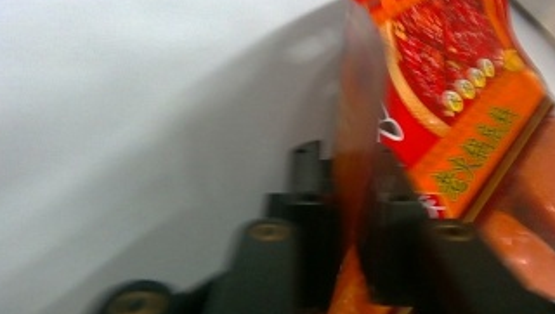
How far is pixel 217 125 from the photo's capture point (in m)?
0.110

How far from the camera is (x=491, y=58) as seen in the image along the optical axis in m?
0.124

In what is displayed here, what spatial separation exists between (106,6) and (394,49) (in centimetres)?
8.8

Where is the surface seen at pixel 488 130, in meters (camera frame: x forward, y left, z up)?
(0.119, -0.070, 0.009)

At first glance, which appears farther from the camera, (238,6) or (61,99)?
(238,6)

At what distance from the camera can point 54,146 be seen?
0.093 meters

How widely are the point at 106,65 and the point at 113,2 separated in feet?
0.077

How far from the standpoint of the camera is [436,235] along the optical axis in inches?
2.71

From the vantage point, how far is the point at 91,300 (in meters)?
0.082

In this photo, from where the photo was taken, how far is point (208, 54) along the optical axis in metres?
0.120

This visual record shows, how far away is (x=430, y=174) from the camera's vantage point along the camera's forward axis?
0.329ft

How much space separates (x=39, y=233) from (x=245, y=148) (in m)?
0.053

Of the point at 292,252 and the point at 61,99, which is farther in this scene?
the point at 61,99

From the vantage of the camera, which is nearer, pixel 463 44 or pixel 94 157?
pixel 94 157

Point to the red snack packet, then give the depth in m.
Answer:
(448, 91), 0.117 m

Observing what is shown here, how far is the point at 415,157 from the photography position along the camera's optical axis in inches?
4.09

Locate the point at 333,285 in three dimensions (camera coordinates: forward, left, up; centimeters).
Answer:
(7.8, -1.2, -2.7)

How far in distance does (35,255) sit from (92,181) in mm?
20
